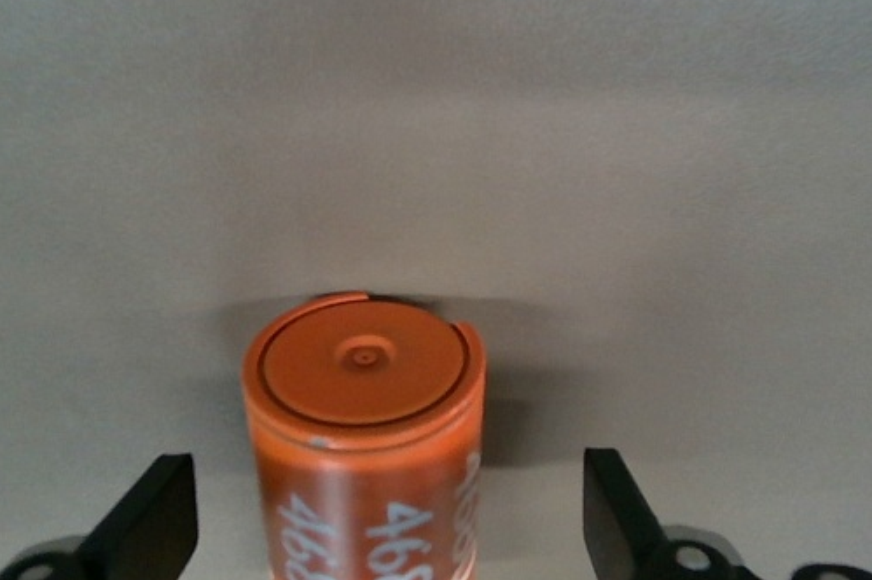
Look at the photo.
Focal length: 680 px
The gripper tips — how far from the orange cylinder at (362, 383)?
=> 2 in.
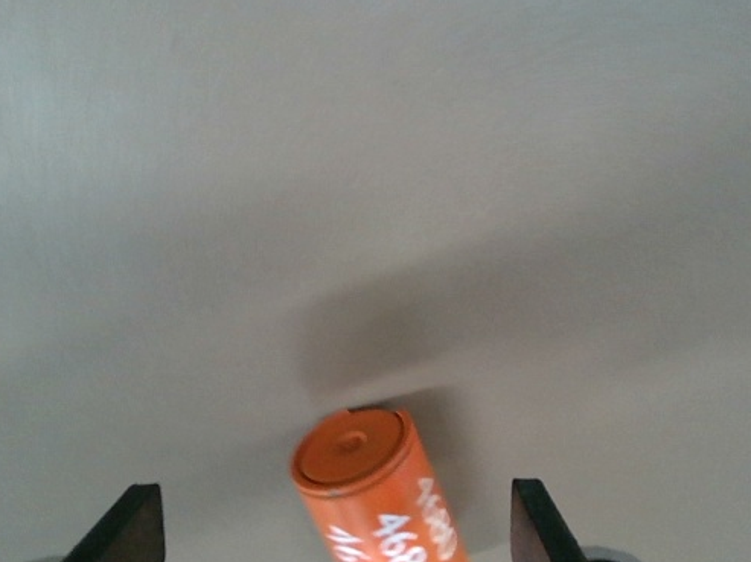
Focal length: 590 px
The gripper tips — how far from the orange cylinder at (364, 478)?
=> 1 in.
